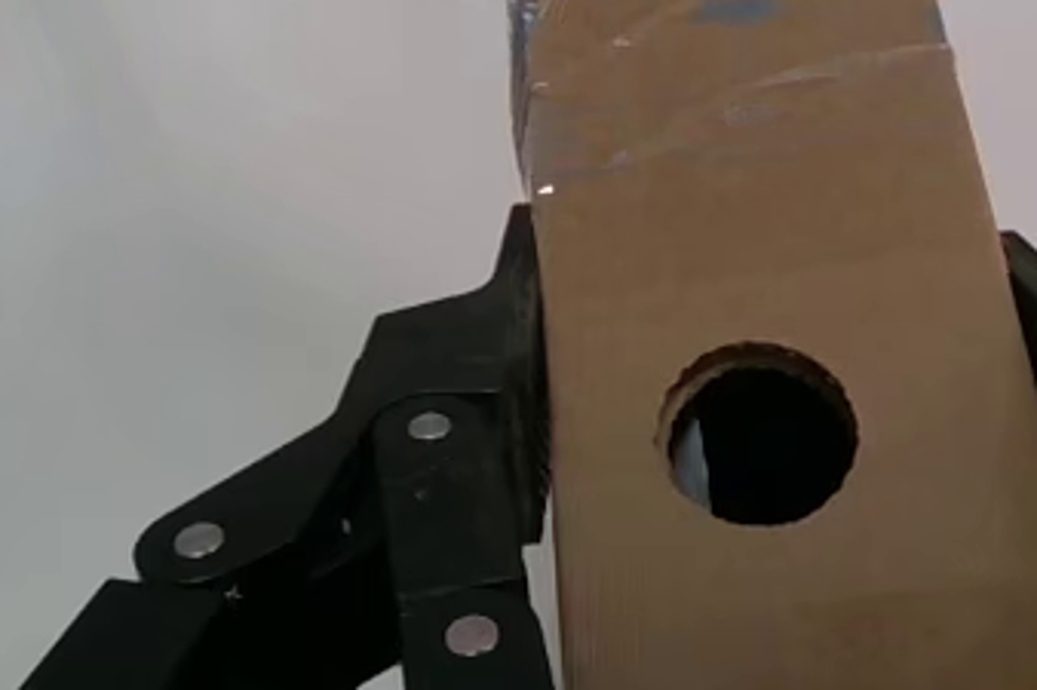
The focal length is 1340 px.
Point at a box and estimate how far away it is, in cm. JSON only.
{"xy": [768, 320], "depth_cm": 13.8}
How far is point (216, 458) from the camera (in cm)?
38.2
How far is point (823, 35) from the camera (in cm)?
15.5
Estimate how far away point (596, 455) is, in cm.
13.1
